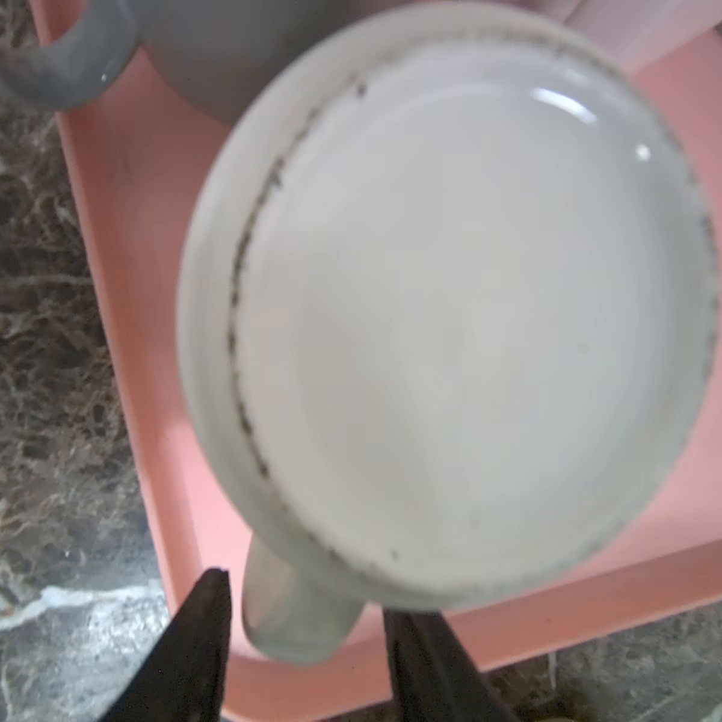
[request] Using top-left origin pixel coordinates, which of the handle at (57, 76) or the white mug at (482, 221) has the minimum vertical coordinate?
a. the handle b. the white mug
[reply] a. the handle
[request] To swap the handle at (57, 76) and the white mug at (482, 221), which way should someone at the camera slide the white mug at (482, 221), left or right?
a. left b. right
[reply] a. left
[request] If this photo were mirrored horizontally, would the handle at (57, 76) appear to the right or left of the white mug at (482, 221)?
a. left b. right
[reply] b. right
